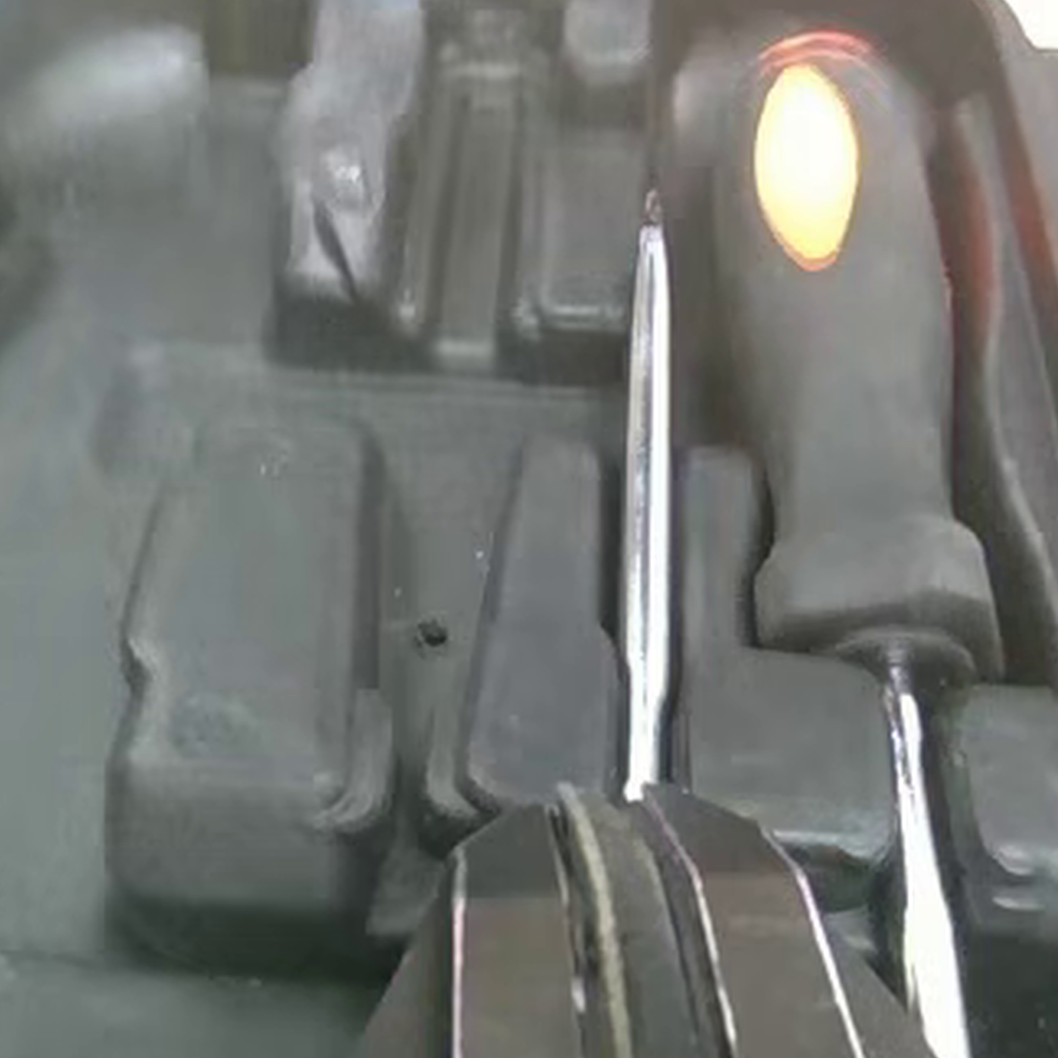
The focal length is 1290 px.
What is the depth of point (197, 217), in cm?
16.7
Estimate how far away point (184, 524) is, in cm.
11.9
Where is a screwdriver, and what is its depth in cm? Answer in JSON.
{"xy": [824, 213], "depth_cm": 14.0}
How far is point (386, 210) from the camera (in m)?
0.153
